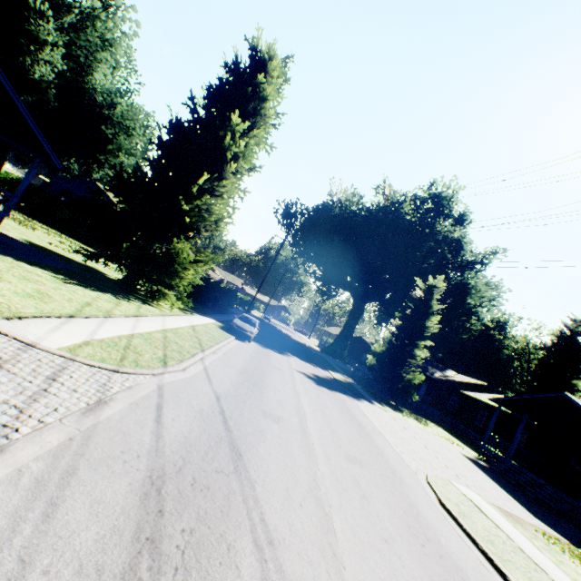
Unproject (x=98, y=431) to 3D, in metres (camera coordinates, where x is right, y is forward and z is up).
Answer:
(-2.89, 4.38, -2.13)

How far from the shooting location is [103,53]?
24.1 m

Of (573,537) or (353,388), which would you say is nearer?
(573,537)

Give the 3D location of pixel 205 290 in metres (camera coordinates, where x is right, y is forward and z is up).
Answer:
(-9.22, 31.56, -0.05)

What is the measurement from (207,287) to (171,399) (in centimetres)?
2614

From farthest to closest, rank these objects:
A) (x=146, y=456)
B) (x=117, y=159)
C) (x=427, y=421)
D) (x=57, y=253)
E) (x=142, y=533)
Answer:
(x=427, y=421) > (x=117, y=159) > (x=57, y=253) > (x=146, y=456) > (x=142, y=533)

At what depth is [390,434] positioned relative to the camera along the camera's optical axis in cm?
1450

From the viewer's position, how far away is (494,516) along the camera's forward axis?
9.70 m

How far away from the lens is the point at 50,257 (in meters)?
15.3

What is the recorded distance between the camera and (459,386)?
35406mm

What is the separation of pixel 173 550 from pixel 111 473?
4.21ft

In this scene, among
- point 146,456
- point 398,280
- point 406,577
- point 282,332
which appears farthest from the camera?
point 282,332

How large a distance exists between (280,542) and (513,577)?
602cm

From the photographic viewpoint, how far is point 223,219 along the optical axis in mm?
18188

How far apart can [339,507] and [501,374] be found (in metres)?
59.0

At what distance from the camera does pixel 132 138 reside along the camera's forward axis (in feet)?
81.3

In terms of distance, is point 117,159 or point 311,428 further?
point 117,159

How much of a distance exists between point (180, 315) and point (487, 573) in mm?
15968

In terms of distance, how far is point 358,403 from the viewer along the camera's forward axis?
735 inches

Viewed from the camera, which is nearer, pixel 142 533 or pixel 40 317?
pixel 142 533

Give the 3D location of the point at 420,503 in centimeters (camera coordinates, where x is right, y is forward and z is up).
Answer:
(359, 802, -587)

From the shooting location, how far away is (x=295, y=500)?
5215 millimetres

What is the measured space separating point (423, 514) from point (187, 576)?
22.5 ft
